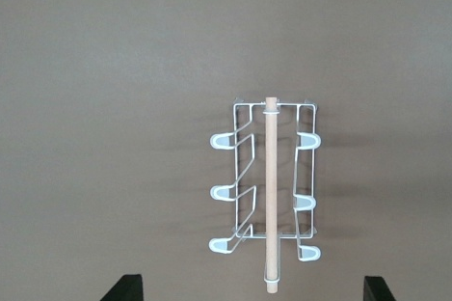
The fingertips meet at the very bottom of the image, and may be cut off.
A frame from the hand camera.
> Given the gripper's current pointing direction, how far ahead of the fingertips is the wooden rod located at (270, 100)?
11.2 in.
